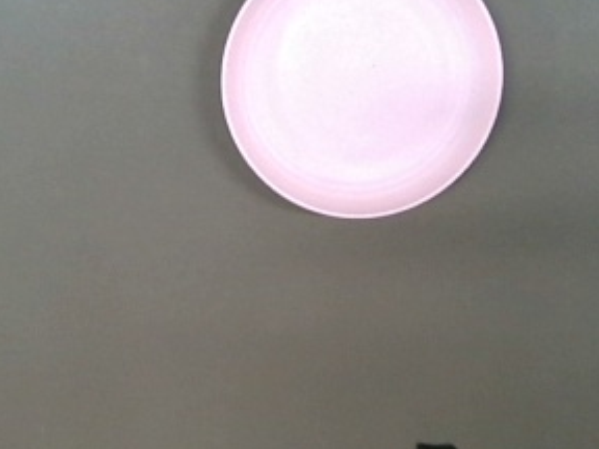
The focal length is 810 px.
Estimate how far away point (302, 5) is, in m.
0.58
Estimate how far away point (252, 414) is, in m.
0.65
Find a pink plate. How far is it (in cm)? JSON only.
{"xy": [360, 80], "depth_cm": 58.9}
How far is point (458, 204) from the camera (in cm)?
61.1
